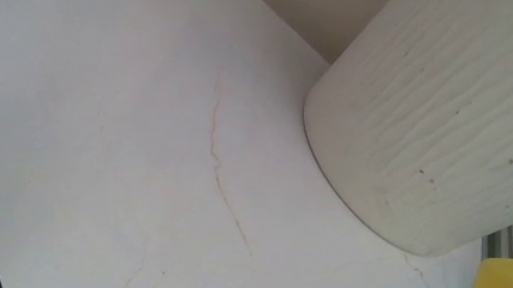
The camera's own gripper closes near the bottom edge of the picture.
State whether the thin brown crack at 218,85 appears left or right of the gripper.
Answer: left
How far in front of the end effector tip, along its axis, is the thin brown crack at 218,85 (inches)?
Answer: 13.2 inches
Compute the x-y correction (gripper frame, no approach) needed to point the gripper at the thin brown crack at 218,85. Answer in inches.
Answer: left 0.5 inches and down 3.9 inches
